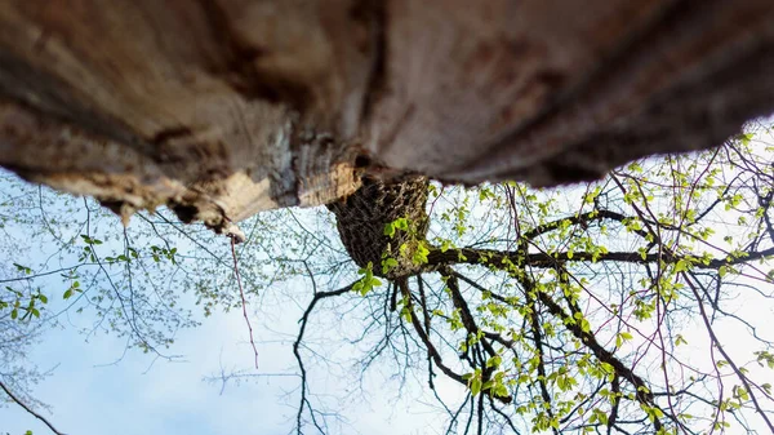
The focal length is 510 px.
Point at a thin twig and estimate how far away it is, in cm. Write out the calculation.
Location: (243, 298)
Edges: (230, 238), (257, 368)
Size in the image = √((257 - 230)² + (368 - 238)²) = 133 px
True size ≈ 25.0 cm
Depth = focal length · true size / size in the image = 510 · 25.0 / 133 = 95.9 cm
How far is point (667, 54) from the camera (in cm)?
43.7
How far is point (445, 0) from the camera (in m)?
0.430
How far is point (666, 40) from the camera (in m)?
0.433
